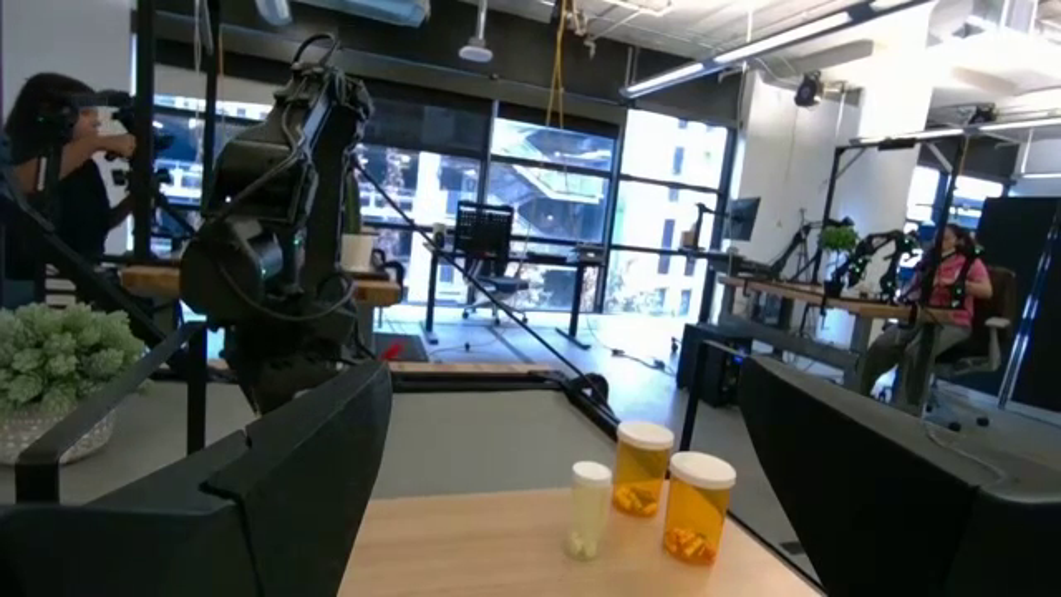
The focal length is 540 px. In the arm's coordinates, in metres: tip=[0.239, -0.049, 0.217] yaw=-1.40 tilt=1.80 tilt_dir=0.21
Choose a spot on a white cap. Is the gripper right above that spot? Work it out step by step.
White cap: pixel (705, 471)
Where the gripper would land: below the picture
Gap right in the picture: about 0.135 m
Gap up in the picture: about 0.263 m
Picture right, in the arm's axes = (cos(yaw), sin(yaw)) = (cos(-1.40), sin(-1.40)) = (0.170, -0.985)
Picture up, in the arm's axes = (-sin(yaw), cos(yaw)) = (0.985, 0.170)
Move = gap right * picture right + gap up * picture up = 0.135 * (0.170, -0.985) + 0.263 * (0.985, 0.170) = (0.282, -0.088) m
New position = tip + move = (0.239, -0.049) + (0.282, -0.088) = (0.521, -0.137) m
Distance to move = sqrt(0.282^2 + (-0.088)^2) = 0.295 m
Lined up (within 0.02 m)? 0.295 >= 0.02, so no
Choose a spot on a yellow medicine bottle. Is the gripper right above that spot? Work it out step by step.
Yellow medicine bottle: pixel (647, 438)
Where the gripper would land: below the picture
Gap right in the picture: about 0.100 m
Gap up in the picture: about 0.305 m
Picture right, in the arm's axes = (cos(yaw), sin(yaw)) = (cos(-1.40), sin(-1.40)) = (0.170, -0.985)
Picture up, in the arm's axes = (-sin(yaw), cos(yaw)) = (0.985, 0.170)
Move = gap right * picture right + gap up * picture up = 0.100 * (0.170, -0.985) + 0.305 * (0.985, 0.170) = (0.317, -0.047) m
New position = tip + move = (0.239, -0.049) + (0.317, -0.047) = (0.556, -0.096) m
Distance to move = sqrt(0.317^2 + (-0.047)^2) = 0.320 m
Lined up (within 0.02 m)? 0.320 >= 0.02, so no
